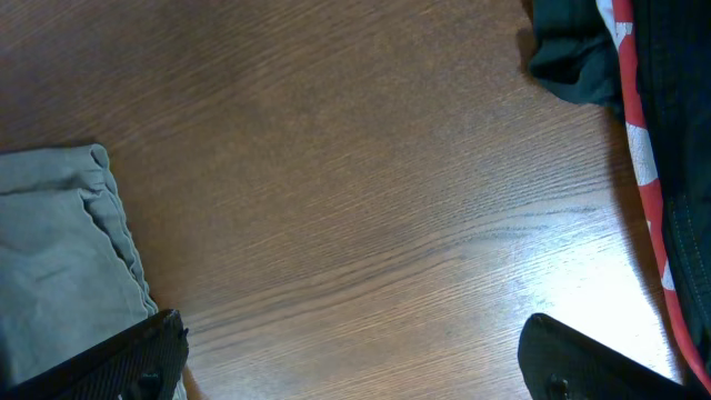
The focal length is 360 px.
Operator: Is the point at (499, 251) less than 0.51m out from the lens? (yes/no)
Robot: Yes
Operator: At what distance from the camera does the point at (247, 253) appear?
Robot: Depth: 0.282m.
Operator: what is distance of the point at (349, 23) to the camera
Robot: It's about 0.242m away.
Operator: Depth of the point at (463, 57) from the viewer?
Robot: Around 0.241m.
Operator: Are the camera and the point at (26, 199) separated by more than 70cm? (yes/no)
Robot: No
